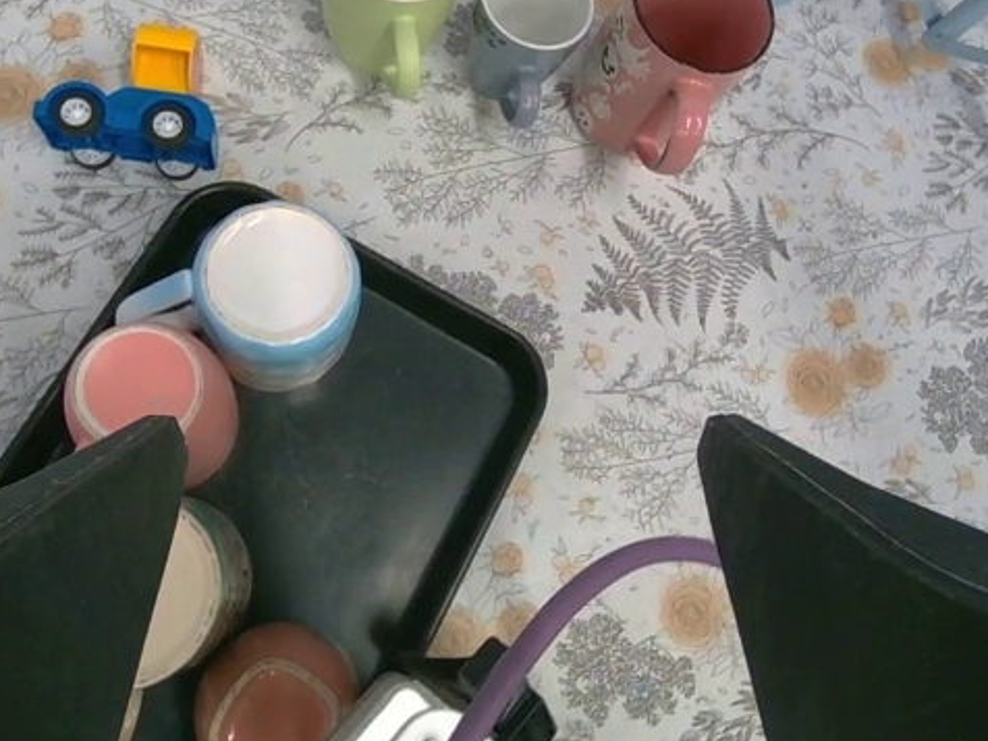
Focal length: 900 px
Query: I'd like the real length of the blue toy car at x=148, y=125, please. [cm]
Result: approximately 9.4 cm
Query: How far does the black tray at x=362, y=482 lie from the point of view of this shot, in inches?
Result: approximately 20.0 in
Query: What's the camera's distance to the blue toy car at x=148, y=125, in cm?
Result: approximately 48.1 cm
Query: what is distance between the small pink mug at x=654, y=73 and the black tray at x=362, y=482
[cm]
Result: approximately 28.5 cm
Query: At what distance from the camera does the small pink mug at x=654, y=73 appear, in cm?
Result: approximately 50.3 cm
